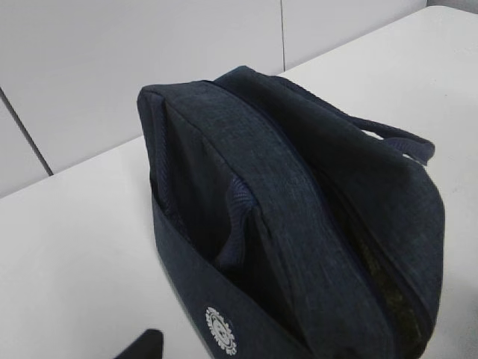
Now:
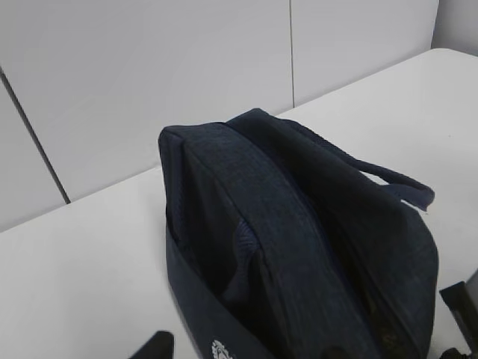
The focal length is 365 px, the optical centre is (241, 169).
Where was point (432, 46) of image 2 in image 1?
[427, 4]
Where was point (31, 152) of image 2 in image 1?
[7, 122]
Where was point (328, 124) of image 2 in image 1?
[321, 87]
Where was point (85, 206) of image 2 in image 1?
[68, 177]
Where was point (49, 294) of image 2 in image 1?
[34, 268]
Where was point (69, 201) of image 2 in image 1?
[51, 173]
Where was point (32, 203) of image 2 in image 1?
[12, 176]
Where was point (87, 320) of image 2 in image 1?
[74, 293]
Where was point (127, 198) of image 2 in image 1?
[112, 169]
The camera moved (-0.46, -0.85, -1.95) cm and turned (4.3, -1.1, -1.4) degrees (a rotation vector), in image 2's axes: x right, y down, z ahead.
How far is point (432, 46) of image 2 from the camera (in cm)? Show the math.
In image 1: (427, 4)
Lens distortion: small
Corrected for the turn = (427, 4) rotated by (-4.3, 1.1, 1.4) degrees = (434, 39)
Parallax in y = 39 - 46 = -7 px, too small to triangulate
Depth by eye ≈ 80.3 cm
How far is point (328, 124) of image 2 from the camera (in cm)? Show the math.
In image 1: (321, 87)
Lens distortion: small
Corrected for the turn = (321, 87) rotated by (-4.3, 1.1, 1.4) degrees = (329, 117)
Parallax in y = 117 - 124 = -7 px, too small to triangulate
Depth by eye ≈ 59.1 cm
